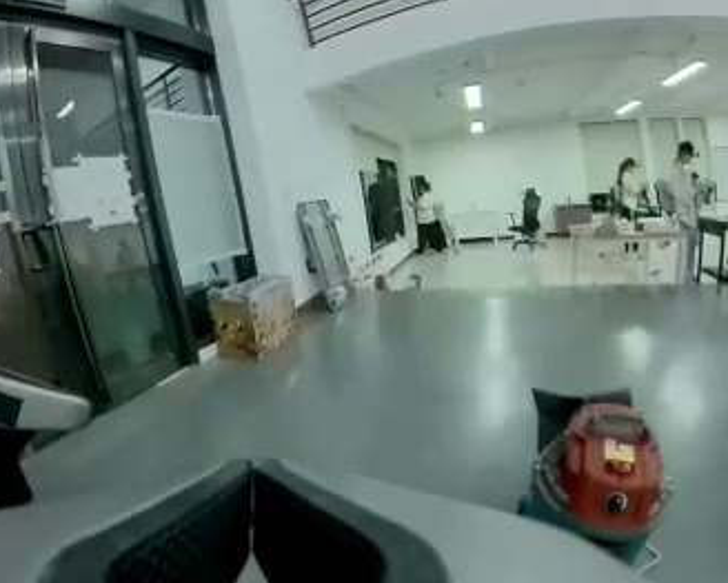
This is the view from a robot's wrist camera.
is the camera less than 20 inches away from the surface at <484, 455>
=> No
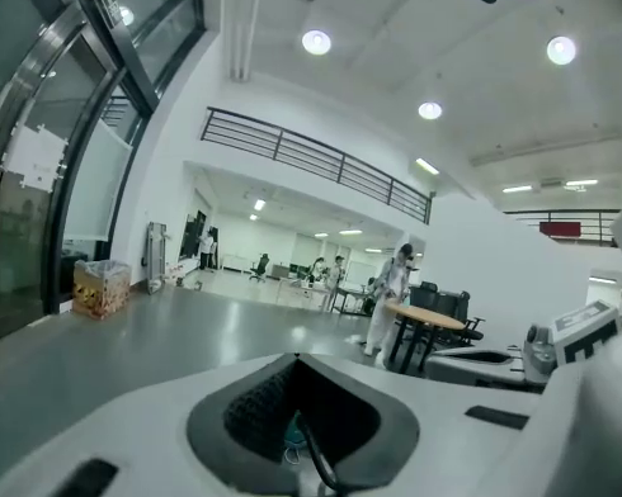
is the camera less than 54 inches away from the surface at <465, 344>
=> No
